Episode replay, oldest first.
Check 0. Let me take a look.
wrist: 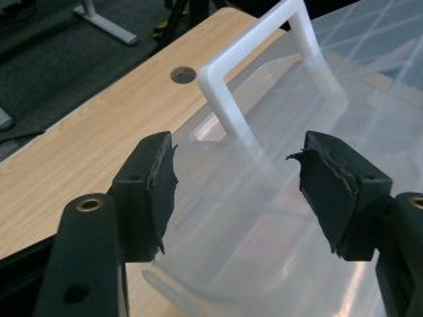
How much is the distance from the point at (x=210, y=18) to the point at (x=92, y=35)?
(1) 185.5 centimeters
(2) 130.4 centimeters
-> 2
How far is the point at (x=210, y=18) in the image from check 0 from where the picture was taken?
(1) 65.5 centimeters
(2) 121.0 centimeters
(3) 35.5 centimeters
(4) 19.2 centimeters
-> 1
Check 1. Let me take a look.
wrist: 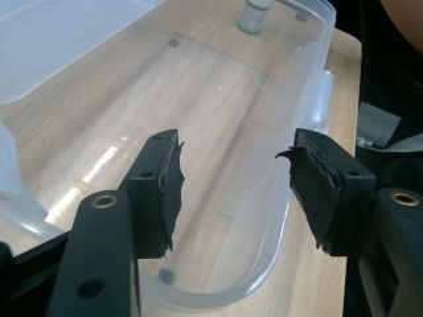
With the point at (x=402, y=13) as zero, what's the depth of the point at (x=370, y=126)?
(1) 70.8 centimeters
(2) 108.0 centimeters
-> 2
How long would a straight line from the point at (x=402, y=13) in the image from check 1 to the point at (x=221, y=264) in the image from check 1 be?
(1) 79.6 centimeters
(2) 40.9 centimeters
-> 2
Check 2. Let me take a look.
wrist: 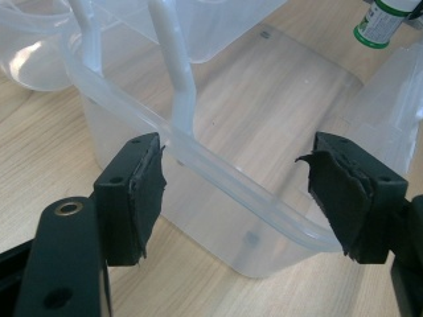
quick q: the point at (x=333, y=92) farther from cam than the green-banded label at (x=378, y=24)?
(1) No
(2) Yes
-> 2
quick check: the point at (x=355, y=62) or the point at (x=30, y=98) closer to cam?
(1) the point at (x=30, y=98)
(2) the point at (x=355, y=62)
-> 1
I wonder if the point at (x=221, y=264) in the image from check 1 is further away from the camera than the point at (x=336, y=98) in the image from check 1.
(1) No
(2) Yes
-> 1
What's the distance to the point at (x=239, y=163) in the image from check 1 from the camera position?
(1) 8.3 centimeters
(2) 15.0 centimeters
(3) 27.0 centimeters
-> 3
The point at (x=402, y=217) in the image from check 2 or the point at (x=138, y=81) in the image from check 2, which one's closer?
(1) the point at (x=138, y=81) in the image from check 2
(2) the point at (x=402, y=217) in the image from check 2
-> 2
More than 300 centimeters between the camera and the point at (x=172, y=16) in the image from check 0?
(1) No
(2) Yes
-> 1
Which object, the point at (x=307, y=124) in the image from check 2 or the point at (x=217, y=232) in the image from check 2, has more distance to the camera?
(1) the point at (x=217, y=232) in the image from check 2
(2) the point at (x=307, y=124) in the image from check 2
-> 2
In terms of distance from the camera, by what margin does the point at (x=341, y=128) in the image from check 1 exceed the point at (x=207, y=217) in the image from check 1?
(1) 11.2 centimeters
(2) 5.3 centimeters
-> 1
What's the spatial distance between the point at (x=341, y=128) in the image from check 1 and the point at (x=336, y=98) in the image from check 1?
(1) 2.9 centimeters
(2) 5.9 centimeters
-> 2
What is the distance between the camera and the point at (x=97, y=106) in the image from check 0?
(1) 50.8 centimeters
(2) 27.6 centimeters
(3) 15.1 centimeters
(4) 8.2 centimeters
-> 1
